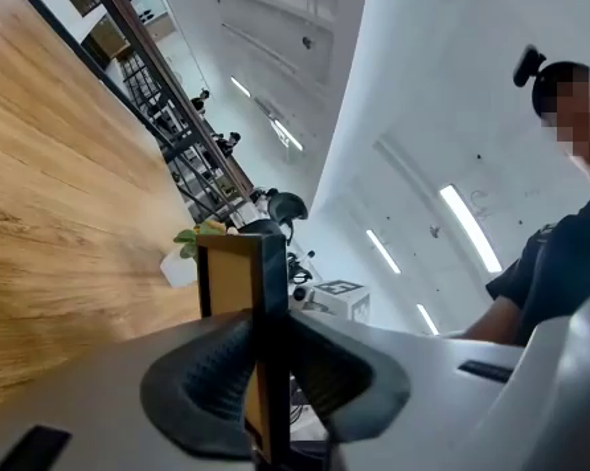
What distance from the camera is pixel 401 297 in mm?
4997

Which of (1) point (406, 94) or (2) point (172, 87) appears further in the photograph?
(1) point (406, 94)

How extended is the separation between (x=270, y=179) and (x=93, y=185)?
5250mm

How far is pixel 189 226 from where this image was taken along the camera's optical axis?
584mm

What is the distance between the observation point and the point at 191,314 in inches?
12.83

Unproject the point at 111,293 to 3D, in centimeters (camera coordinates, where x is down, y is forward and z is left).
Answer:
(7.6, 17.7, 21.4)

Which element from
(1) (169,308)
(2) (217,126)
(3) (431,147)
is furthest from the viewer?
(2) (217,126)

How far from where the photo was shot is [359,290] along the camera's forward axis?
0.258 m

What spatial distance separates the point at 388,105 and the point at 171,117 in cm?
341.3

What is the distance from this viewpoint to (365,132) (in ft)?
8.821

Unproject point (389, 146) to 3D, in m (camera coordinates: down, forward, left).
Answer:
(-1.483, 3.108, -1.655)

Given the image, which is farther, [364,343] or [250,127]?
[250,127]

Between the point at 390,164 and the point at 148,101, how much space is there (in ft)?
14.932

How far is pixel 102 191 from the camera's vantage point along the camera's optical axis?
236 mm

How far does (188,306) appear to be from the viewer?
0.332 meters

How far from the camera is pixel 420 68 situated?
1.653 m

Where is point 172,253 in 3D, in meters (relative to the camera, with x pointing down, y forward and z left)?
(0.035, 0.305, 0.209)

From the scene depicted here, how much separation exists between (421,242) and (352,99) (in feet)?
10.847

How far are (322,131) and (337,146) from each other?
1.162 ft

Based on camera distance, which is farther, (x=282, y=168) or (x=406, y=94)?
(x=282, y=168)

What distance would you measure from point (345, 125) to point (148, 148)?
2066mm

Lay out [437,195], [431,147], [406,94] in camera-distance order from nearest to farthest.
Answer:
1. [406,94]
2. [431,147]
3. [437,195]

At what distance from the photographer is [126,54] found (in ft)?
8.345
